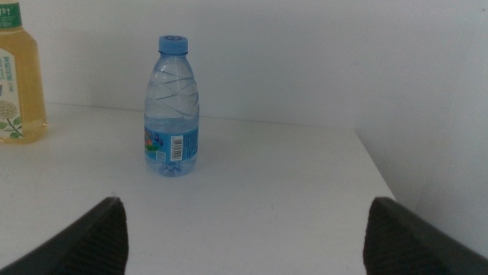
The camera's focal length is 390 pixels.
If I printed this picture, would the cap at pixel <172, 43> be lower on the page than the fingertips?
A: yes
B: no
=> B
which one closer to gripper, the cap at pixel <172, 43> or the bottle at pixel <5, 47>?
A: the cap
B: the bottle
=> A
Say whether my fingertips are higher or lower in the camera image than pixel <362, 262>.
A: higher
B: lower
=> A
